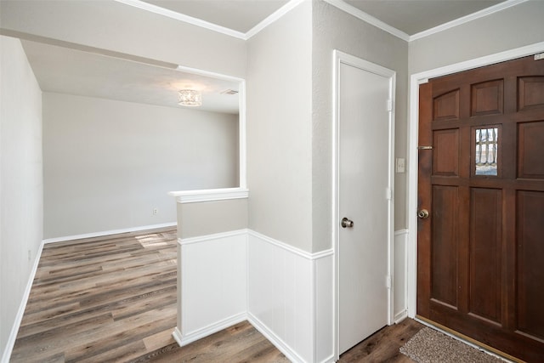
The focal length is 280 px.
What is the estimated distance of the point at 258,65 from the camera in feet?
7.07

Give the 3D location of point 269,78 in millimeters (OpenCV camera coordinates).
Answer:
(-22, -770, 2059)

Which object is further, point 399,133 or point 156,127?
point 156,127

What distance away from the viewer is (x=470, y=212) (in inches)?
79.7

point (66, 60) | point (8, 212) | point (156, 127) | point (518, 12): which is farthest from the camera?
point (156, 127)

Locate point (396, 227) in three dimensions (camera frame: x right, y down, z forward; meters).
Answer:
(1.05, 0.39, 2.32)

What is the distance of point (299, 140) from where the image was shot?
1797mm

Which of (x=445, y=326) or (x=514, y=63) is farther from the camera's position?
(x=445, y=326)

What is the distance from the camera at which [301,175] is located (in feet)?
5.89

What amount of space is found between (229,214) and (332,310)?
105 cm

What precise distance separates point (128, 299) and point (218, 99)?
3533 mm

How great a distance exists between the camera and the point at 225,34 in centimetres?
217

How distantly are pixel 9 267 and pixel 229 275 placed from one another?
1660 millimetres

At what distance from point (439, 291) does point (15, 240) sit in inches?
141

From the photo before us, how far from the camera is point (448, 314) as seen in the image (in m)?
2.15

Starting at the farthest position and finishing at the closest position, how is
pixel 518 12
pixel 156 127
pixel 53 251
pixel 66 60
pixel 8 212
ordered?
pixel 156 127
pixel 53 251
pixel 66 60
pixel 8 212
pixel 518 12

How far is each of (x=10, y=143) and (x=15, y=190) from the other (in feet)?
1.39

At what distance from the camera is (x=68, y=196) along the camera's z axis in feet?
15.7

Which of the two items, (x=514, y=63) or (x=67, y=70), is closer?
(x=514, y=63)

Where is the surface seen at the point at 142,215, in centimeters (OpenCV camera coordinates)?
(-260, 68, 552)

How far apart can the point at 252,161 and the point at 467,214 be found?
1.68m

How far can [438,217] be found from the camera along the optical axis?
222 centimetres

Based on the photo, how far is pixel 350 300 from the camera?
1.97 metres
